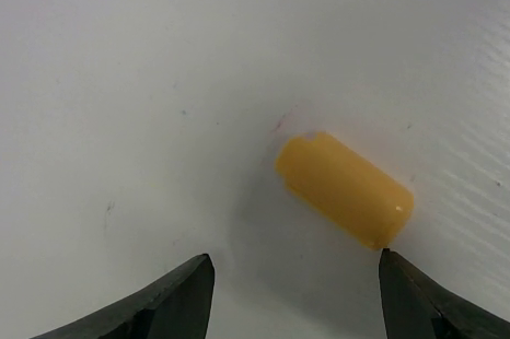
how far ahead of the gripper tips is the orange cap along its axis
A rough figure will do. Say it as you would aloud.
Two centimetres.
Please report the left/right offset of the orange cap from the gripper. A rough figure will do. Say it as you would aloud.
One centimetre to the right.
